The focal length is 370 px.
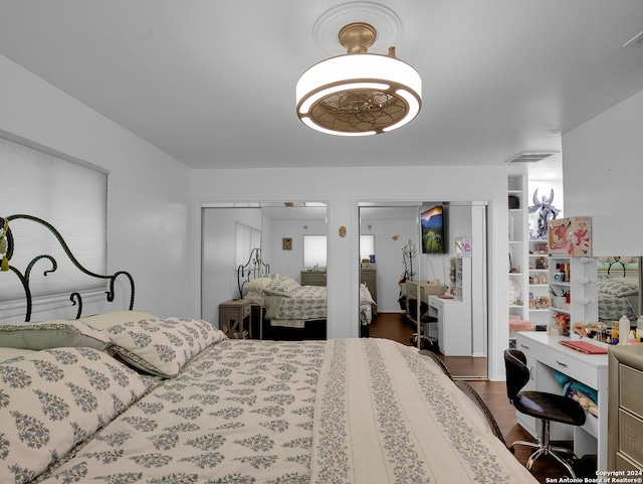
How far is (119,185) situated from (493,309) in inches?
160

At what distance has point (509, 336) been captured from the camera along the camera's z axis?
14.6 feet

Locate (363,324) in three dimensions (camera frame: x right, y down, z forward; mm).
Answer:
(502, 993, 4422)

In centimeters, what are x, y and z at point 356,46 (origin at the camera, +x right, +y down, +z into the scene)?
(16, -89, 168)

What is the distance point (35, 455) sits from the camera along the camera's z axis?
111 centimetres

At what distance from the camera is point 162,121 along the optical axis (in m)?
2.89

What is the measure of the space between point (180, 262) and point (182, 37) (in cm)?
283

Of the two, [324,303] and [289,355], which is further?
[324,303]

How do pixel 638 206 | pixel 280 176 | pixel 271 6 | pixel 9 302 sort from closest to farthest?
pixel 271 6 → pixel 9 302 → pixel 638 206 → pixel 280 176

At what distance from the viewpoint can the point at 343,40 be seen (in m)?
1.68

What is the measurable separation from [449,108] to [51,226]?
8.99ft

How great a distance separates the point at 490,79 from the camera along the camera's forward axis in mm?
2191

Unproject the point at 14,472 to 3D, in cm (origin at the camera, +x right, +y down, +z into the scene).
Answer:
(-87, 65, 104)

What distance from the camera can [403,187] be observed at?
14.2 ft

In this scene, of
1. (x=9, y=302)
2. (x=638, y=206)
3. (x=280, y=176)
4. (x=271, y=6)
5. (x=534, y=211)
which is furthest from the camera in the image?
(x=534, y=211)

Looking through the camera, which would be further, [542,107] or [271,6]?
[542,107]

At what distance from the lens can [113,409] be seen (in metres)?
1.49

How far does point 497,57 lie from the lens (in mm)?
1941

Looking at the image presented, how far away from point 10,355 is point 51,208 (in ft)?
3.66

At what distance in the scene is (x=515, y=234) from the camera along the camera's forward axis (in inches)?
193

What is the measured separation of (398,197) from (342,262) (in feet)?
3.29

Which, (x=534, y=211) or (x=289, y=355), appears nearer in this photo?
(x=289, y=355)

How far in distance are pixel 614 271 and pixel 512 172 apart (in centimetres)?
216
